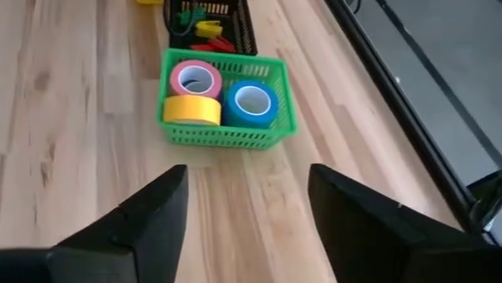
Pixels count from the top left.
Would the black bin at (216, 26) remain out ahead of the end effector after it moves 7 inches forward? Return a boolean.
true
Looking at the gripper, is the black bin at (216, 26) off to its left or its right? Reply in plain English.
From the hand's current position, the black bin at (216, 26) is to the left.
